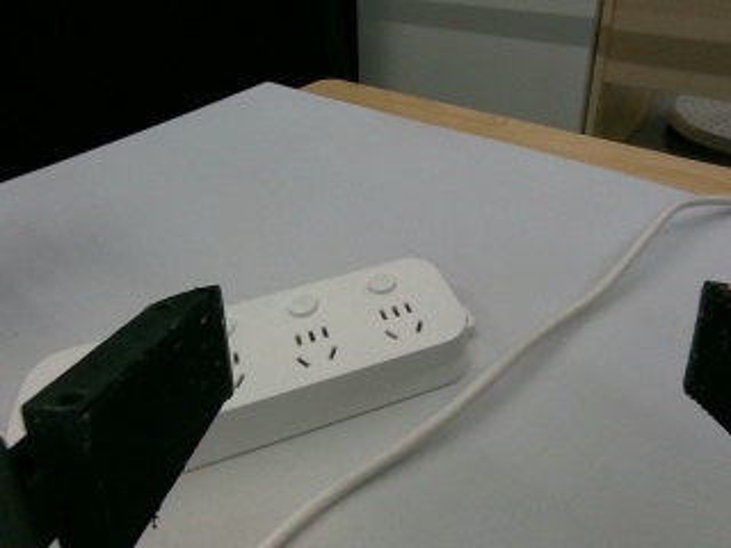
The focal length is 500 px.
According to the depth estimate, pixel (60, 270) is 361 mm from the camera.
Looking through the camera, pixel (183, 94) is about 1249 mm away.
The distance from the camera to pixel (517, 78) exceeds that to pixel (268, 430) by 1285 mm.
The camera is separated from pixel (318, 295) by 261 mm.
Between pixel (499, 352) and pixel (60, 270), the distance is 302 mm.
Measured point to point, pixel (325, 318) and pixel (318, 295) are 18 mm apart.
